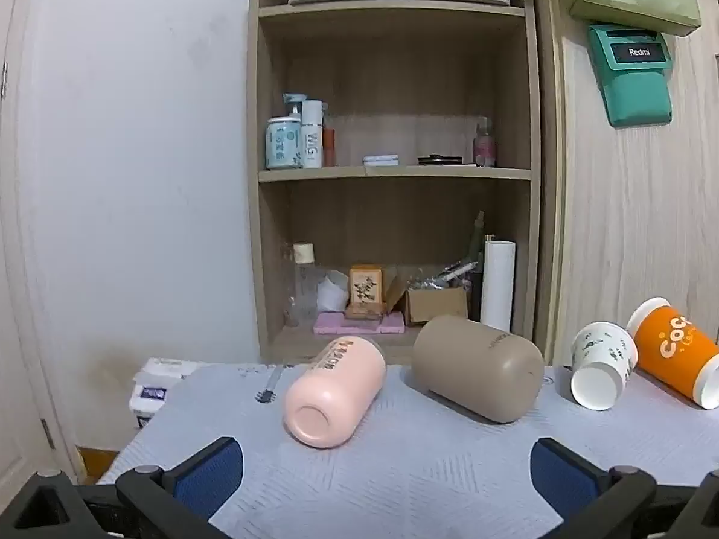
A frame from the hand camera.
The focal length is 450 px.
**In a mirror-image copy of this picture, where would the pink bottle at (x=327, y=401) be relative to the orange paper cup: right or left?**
Right

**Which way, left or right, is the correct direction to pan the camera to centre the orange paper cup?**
Right

